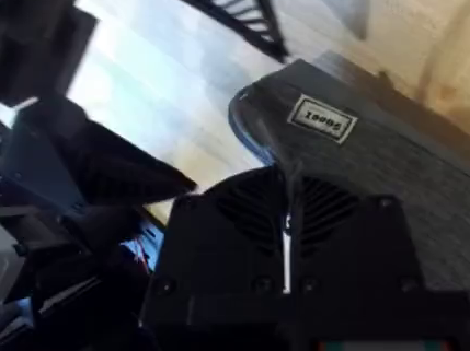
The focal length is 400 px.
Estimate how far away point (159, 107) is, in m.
0.404
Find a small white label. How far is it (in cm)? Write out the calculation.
Location: (316, 116)
Edge pixels: (293, 107), (350, 130)
Apparent size = √((350 − 293)² + (130 − 107)²) = 61 px
Physical size ≈ 3.4 cm
Distance from the camera = focal length × physical size ÷ apparent size = 400 × 3.4 ÷ 61 = 22.3 cm
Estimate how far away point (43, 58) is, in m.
0.195
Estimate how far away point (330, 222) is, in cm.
13.7
